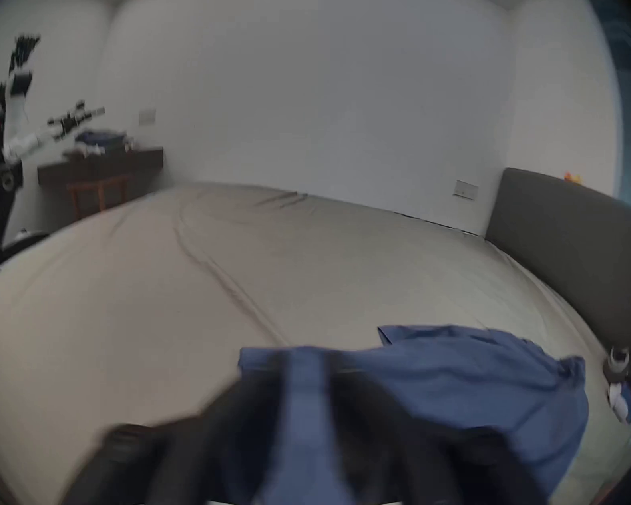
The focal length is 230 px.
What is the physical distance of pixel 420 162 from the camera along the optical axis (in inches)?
45.68

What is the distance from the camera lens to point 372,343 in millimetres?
334

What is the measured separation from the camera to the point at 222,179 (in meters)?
1.281

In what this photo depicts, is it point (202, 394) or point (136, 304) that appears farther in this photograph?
point (136, 304)

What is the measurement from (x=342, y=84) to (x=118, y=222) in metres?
1.234

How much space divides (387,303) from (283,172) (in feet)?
3.413

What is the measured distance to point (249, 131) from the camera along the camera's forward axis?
1.155m

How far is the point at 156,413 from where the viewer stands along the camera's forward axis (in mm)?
166

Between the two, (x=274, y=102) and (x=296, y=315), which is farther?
(x=274, y=102)

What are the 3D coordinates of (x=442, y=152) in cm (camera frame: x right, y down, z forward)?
(74.5, -58.0, 112.3)

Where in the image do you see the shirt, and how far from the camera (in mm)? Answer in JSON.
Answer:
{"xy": [461, 382], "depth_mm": 235}

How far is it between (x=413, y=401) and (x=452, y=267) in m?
0.572

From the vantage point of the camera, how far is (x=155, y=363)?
0.224 metres

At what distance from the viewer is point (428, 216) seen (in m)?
1.287

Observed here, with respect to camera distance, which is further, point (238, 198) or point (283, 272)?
point (238, 198)

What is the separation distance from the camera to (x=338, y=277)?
50.1 centimetres

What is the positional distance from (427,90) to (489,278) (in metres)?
1.067

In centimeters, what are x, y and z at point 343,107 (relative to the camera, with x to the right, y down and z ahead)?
(15.9, -78.8, 107.3)
